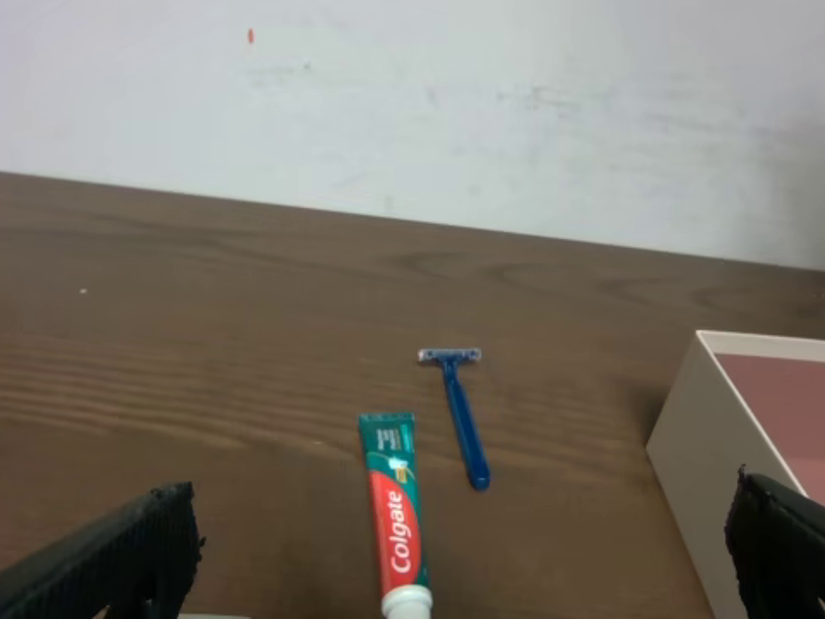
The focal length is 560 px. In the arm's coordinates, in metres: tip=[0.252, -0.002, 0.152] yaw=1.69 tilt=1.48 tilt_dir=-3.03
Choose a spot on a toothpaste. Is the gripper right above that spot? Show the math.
Toothpaste: at (385, 429)
Spot straight below the gripper: below the image
Offset right in the image ≈ -0.017 m
Offset up in the image ≈ 0.178 m
Image right, in the arm's axes = (cos(yaw), sin(yaw)) = (cos(1.69), sin(1.69)) = (-0.119, 0.993)
Image up, in the arm's axes = (-sin(yaw), cos(yaw)) = (-0.993, -0.119)
Move = offset right * image right + offset up * image up = -0.017 * (-0.119, 0.993) + 0.178 * (-0.993, -0.119) = (-0.175, -0.038) m
Goal = tip + move = (0.252, -0.002) + (-0.175, -0.038) = (0.077, -0.040) m
Length of the move = sqrt((-0.175)^2 + (-0.038)^2) = 0.179 m
Lined up (within 0.02 m)? 0.179 >= 0.02, so no
